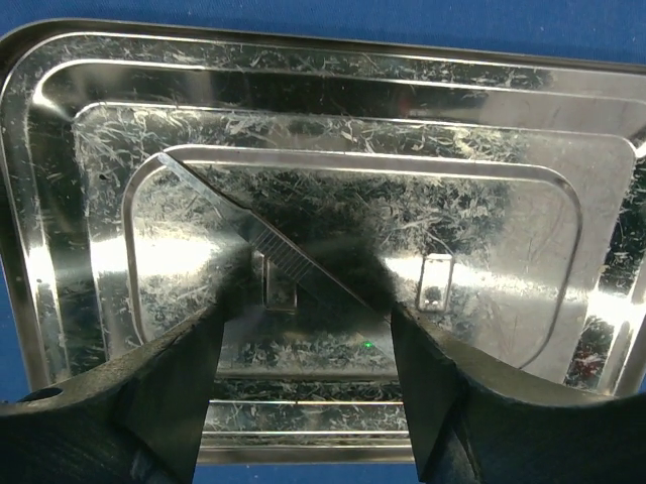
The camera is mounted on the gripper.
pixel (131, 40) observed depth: 11.9 centimeters
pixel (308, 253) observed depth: 14.5 centimeters
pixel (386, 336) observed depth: 15.9 centimeters
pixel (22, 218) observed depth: 13.4 centimeters
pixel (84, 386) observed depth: 7.6 centimeters
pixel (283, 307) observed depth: 15.2 centimeters
